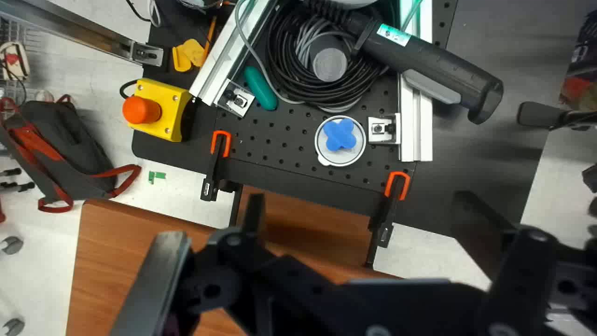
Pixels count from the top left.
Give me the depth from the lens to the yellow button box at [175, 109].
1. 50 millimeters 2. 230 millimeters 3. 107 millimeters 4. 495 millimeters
4.
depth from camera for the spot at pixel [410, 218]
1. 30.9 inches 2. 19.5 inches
2.
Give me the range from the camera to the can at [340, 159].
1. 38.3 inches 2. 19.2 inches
2.
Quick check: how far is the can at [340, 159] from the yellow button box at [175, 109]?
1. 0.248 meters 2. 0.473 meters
1.
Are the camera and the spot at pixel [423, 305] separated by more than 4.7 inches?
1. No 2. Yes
1.
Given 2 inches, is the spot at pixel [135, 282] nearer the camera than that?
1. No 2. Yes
1.
